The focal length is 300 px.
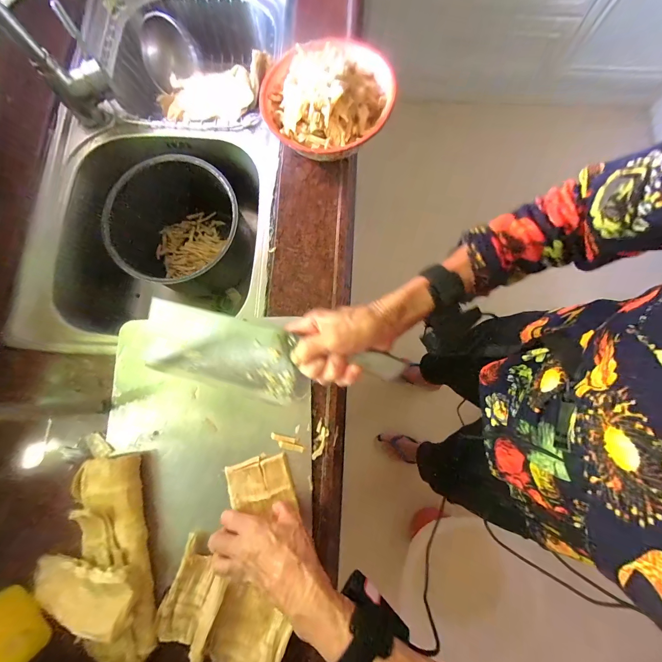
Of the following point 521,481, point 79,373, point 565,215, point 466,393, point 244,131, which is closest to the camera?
point 565,215

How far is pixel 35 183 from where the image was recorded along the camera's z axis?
496 mm

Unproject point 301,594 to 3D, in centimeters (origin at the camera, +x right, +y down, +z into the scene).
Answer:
(-2.8, 24.3, 27.2)

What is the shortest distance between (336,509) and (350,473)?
1.108 meters

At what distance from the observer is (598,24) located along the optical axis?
1.226 metres

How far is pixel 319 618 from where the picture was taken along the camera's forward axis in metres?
0.256

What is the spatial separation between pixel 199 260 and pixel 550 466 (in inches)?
26.92

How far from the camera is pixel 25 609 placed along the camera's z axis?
0.367 meters

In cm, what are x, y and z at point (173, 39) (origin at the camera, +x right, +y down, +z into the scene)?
(-28.8, -53.3, 54.0)

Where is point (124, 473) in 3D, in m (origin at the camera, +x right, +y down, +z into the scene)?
(-0.262, 0.181, 0.375)

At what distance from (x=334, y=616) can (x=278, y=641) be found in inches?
6.85

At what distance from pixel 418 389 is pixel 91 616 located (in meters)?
1.036

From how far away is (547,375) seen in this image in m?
0.333

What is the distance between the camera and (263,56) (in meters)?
0.486

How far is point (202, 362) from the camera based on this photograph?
333 mm

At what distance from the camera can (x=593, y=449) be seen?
0.731 ft

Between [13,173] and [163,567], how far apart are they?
63.3cm

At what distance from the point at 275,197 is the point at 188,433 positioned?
37.8 centimetres

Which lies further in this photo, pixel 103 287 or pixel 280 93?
pixel 103 287

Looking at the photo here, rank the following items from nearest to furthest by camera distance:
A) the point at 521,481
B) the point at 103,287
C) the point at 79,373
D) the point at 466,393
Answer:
1. the point at 521,481
2. the point at 79,373
3. the point at 103,287
4. the point at 466,393

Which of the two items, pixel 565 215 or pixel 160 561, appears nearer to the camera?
pixel 565 215

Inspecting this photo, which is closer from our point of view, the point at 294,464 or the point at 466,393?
the point at 294,464

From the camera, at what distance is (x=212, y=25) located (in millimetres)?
588
